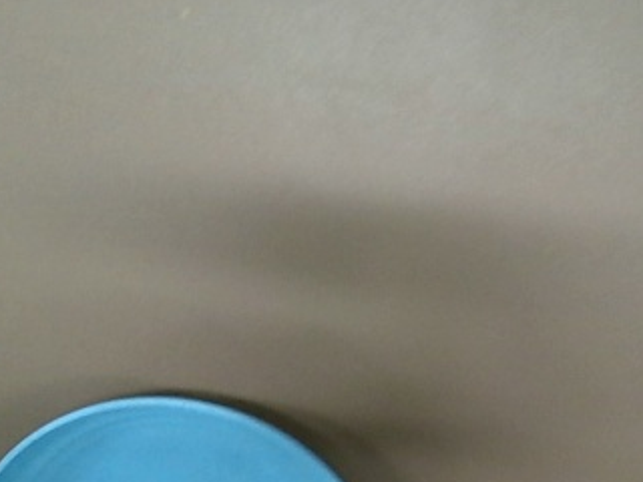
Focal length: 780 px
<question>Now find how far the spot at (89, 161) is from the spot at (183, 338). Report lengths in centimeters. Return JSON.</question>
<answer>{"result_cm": 8.6}</answer>
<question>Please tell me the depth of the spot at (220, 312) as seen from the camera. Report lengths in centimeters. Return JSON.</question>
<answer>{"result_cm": 34.7}</answer>
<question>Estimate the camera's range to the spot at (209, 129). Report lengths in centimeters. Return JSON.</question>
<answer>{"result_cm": 33.6}</answer>
